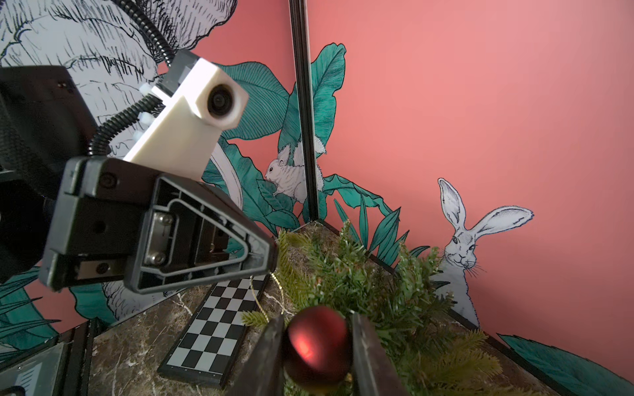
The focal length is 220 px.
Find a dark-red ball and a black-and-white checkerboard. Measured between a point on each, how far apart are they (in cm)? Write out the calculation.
Dark-red ball: pixel (318, 337), depth ≈ 7.4 cm
Black-and-white checkerboard: pixel (199, 360), depth ≈ 45.1 cm
Difference across the image ≈ 34.8 cm
Depth difference = 45.1 - 7.4 = 37.7 cm
Straight-line distance = √(difference across the image² + depth difference²) = √(34.8² + 37.7²) = 51.3 cm
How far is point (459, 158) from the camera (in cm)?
44.1
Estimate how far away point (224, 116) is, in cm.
14.3
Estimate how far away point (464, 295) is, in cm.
51.5
